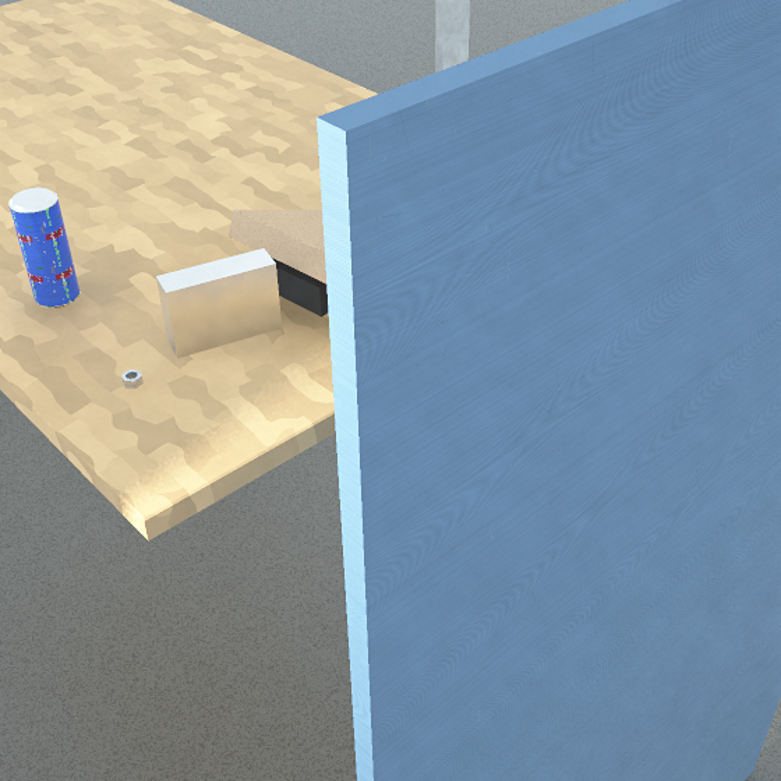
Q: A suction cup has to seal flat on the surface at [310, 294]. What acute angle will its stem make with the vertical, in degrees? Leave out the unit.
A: 90
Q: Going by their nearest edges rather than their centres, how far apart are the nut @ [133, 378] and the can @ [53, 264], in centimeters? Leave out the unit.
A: 16.9
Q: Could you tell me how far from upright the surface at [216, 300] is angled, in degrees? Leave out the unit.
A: 0
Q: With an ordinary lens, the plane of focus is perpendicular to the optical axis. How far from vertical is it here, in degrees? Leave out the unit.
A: 39
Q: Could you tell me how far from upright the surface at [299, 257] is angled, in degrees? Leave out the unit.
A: 23
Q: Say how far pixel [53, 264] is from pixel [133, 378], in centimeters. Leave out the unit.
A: 18.5
